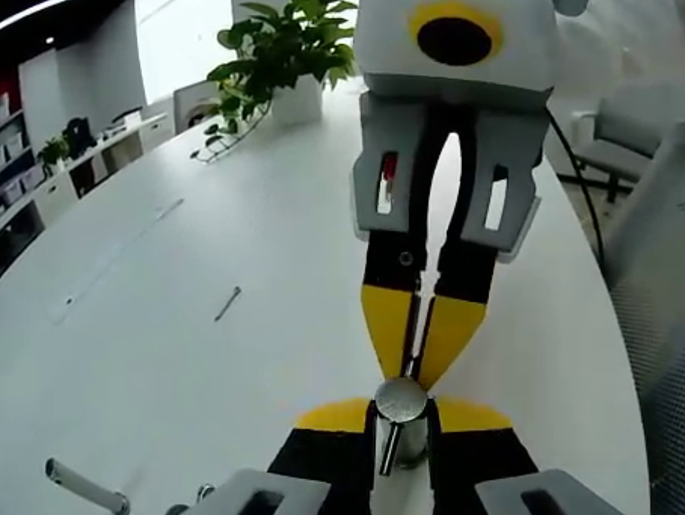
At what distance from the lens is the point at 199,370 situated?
211mm

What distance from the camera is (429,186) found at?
0.131 metres

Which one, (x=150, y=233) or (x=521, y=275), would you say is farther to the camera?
(x=150, y=233)

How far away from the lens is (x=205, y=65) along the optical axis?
8.797 ft

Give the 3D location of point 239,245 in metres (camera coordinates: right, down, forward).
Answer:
(-0.114, -0.013, 0.338)

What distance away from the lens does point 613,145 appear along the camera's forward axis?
47.57 inches

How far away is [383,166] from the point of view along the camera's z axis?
0.129 meters

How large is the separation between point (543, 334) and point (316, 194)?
314 mm

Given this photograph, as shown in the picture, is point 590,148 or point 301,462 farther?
point 590,148

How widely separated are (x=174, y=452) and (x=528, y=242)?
0.344 metres

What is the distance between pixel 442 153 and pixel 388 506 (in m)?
0.482

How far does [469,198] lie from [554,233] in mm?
230

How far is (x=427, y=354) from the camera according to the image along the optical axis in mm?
119

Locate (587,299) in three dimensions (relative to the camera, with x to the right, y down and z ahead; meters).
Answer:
(0.195, 0.035, 0.200)

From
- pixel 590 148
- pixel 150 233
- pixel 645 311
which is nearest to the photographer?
pixel 645 311

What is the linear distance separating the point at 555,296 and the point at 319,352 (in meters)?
0.188

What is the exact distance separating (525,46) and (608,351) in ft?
0.682

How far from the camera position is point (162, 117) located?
263.6 cm

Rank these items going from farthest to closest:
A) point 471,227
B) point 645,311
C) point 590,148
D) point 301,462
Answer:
point 590,148
point 645,311
point 471,227
point 301,462

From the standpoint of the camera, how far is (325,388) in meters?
0.188

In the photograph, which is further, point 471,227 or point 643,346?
point 643,346

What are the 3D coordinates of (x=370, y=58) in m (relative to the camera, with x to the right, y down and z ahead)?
(0.007, -0.070, 0.097)

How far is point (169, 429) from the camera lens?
0.173 m
